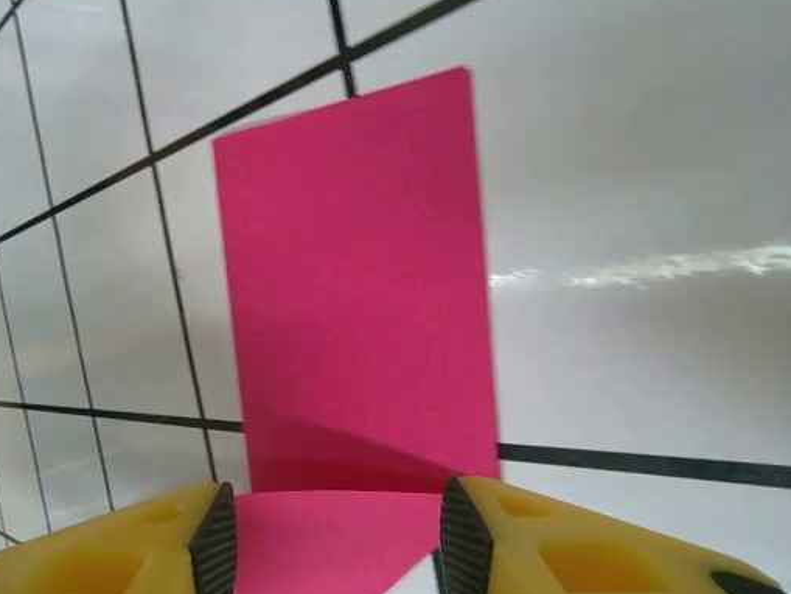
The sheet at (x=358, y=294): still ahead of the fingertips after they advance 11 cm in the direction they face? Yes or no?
No
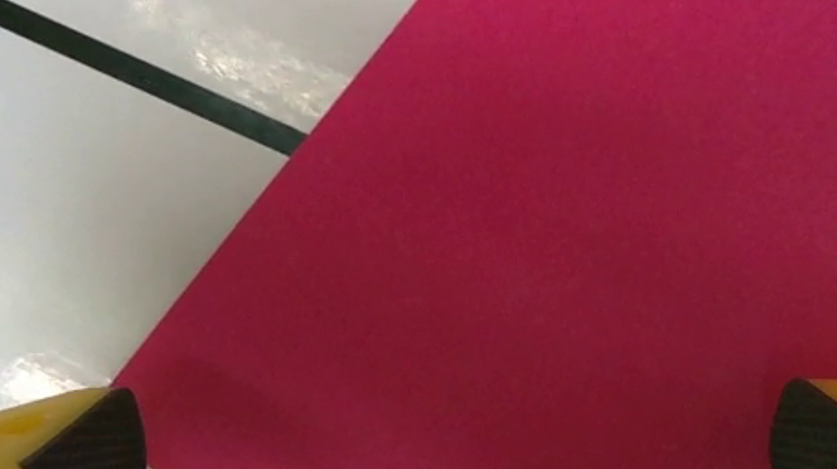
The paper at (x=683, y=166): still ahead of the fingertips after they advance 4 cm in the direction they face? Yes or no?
No
